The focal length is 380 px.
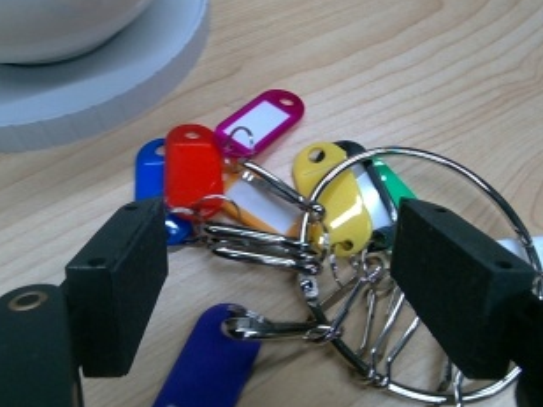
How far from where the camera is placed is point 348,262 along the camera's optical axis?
0.460 ft

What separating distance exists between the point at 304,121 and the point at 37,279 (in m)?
0.121

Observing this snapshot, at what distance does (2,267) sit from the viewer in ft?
0.405

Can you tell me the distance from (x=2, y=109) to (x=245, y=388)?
134 mm

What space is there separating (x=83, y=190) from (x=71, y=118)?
0.028 metres

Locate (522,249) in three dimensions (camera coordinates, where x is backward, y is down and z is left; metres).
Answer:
(-0.150, 0.018, -0.095)

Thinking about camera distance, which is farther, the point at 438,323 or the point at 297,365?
the point at 297,365

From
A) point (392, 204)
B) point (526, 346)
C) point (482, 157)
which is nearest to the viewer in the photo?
point (526, 346)

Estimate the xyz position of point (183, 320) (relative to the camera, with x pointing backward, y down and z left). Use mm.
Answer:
(-123, 38, 29)

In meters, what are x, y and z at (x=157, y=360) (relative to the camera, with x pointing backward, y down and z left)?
(-0.117, 0.049, 0.036)

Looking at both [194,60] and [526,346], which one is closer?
[526,346]

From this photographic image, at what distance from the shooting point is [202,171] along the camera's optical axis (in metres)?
0.141

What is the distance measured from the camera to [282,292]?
13.2 cm

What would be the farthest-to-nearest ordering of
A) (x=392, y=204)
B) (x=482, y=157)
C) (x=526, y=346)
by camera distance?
(x=482, y=157)
(x=392, y=204)
(x=526, y=346)

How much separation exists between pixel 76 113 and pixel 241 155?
0.215 feet

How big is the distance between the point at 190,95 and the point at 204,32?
1.50 inches

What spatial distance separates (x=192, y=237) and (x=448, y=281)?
8.3 centimetres

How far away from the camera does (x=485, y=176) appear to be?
6.55 inches

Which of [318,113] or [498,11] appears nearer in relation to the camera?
[318,113]

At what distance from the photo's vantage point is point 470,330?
75mm

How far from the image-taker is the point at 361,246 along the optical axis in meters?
0.141

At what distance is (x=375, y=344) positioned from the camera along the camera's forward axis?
0.128 meters

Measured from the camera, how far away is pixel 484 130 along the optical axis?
7.02 inches
